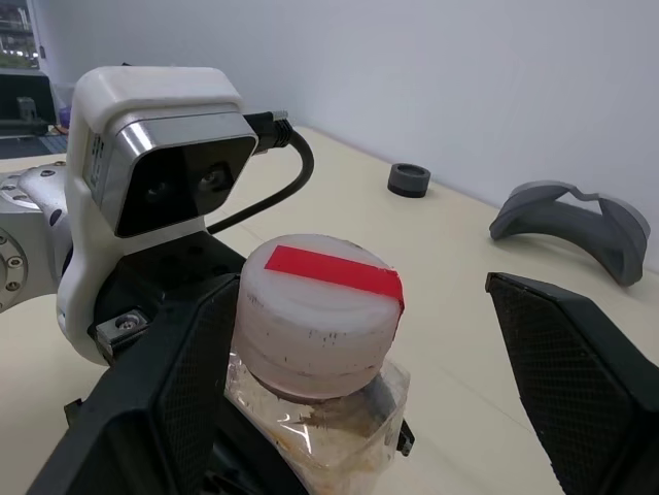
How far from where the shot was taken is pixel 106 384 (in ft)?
0.194

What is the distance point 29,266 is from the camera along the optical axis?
0.181 m

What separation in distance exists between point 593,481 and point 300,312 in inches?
2.43

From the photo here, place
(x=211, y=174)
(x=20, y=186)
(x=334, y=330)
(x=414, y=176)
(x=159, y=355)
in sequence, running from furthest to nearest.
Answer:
(x=414, y=176), (x=20, y=186), (x=211, y=174), (x=334, y=330), (x=159, y=355)

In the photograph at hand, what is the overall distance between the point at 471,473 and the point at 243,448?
195 millimetres

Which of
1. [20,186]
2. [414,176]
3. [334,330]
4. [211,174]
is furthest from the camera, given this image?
[414,176]

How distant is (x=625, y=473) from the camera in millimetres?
61

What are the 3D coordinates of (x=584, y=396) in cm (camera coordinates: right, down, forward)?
(4.4, 2.5, 6.7)

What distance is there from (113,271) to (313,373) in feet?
0.297

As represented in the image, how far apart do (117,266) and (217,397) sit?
0.277 feet

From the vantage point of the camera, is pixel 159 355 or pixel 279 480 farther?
pixel 279 480

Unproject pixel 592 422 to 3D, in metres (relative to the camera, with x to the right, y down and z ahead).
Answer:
(0.044, 0.029, 0.065)

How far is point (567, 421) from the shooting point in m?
0.071

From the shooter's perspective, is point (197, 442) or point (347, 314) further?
point (347, 314)

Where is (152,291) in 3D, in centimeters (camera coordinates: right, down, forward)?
(-5.7, 1.5, 13.3)

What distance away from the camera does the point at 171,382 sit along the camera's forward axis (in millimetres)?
61

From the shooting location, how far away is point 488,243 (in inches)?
20.57

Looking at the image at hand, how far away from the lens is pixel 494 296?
9.9 centimetres

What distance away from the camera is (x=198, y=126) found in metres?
0.114

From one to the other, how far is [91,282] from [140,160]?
0.210 feet

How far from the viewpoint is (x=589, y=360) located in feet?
0.216

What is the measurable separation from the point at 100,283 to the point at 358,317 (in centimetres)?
10.2

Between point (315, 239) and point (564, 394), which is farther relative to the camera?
point (315, 239)
